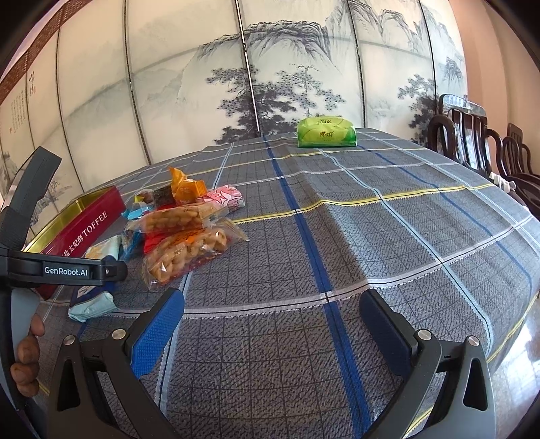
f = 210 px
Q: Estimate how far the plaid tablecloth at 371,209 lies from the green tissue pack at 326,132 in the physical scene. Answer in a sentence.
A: A straight line from the green tissue pack at 326,132 to the plaid tablecloth at 371,209 would be 28.4 cm long.
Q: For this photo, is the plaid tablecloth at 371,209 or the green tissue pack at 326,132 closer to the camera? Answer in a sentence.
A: From the camera's viewpoint, the closer of the plaid tablecloth at 371,209 and the green tissue pack at 326,132 is the plaid tablecloth.
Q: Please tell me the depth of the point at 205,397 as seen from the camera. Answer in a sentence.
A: The point at 205,397 is at a depth of 8.0 cm.
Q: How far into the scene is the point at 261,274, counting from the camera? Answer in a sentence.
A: From where the picture was taken, the point at 261,274 is about 15.3 cm away.
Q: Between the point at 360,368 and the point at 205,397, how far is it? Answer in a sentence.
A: Measured in 3D, the distance from the point at 205,397 to the point at 360,368 is 8.4 cm.
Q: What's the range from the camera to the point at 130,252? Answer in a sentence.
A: Along the camera's viewing axis, the point at 130,252 is 19.4 cm out.
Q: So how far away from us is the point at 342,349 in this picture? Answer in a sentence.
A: From the viewpoint of this photo, the point at 342,349 is 9.6 cm away.
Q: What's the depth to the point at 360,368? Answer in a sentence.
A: The distance between the lens and the point at 360,368 is 8.4 cm.
